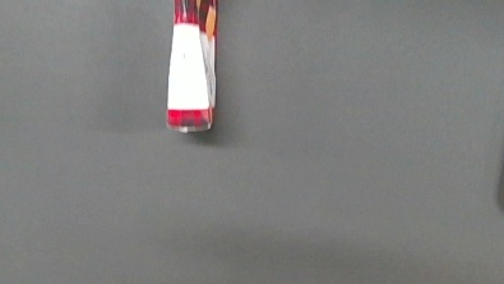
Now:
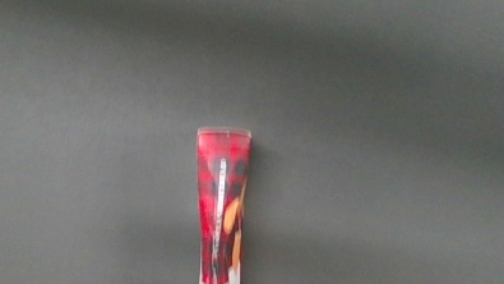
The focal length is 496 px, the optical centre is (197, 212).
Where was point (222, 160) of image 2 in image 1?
out of view
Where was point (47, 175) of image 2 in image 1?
out of view
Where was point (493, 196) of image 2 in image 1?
out of view
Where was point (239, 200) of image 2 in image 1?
out of view
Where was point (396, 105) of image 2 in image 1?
out of view
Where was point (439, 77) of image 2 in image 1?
out of view
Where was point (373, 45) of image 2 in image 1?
out of view
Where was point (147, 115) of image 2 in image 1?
out of view
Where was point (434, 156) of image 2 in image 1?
out of view
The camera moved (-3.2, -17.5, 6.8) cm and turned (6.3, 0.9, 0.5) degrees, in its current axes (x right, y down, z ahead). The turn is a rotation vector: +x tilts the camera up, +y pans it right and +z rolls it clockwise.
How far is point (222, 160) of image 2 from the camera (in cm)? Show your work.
Match in image 1: out of view, so can't triangulate
Depth by eye: about 37.3 cm
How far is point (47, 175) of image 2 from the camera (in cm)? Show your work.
Match in image 1: out of view, so can't triangulate
Depth by eye: about 48.6 cm
